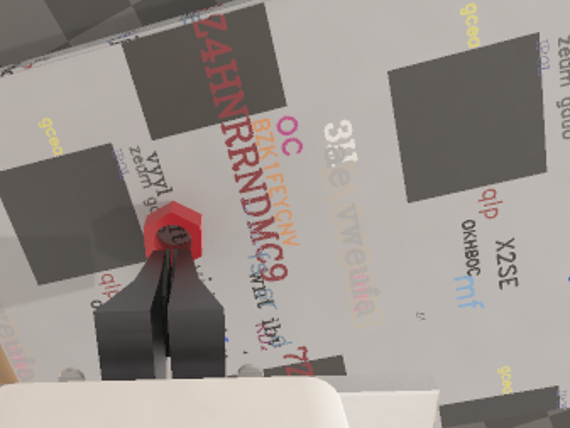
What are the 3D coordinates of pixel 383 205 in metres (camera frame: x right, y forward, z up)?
(0.027, 0.182, 0.002)

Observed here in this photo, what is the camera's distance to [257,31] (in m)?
0.159

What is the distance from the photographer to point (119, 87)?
0.529 ft

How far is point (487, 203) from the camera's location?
18.4 centimetres

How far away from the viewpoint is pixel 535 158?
0.180 m

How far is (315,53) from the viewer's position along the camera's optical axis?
0.163 metres

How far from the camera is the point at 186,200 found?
176mm

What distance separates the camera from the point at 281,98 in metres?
0.167

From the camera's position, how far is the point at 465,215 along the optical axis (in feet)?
0.608

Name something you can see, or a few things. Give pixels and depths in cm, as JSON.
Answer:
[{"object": "book", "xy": [388, 164], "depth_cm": 17.7}, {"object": "nut", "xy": [173, 215], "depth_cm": 16.9}]

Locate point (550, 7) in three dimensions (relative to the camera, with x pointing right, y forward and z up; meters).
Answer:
(0.064, 0.164, 0.050)
